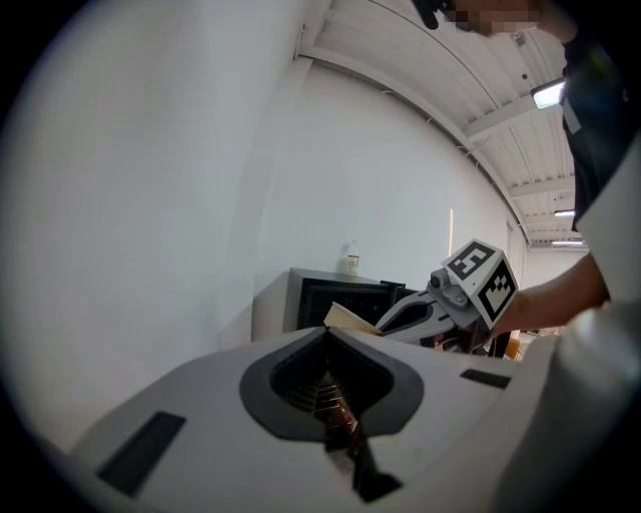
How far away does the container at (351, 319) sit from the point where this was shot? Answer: 21.3 centimeters
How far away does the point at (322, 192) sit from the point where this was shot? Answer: 81.3 centimeters
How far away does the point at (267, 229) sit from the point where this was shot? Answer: 73.3 centimeters
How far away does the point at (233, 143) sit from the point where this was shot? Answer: 59.2 centimeters
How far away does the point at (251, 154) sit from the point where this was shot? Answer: 64.6 centimeters
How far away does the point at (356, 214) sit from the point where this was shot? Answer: 87.4 centimeters
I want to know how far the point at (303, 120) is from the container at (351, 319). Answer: 111.1 centimeters
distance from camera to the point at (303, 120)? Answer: 76.8 centimeters
